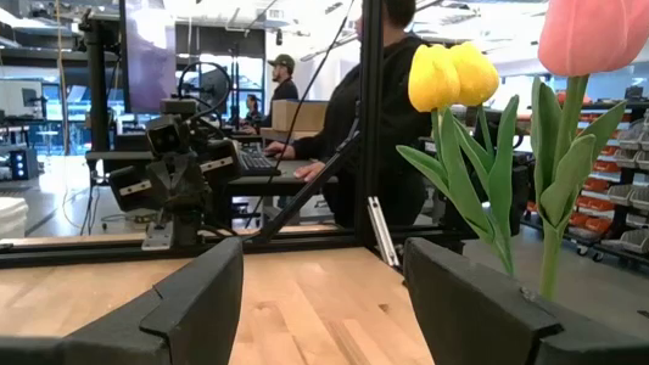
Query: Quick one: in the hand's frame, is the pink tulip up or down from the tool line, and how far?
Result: Around 7.4 centimetres up, I think.
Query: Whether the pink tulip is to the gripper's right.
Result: yep
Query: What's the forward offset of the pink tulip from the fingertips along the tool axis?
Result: Around 7.5 centimetres to go.
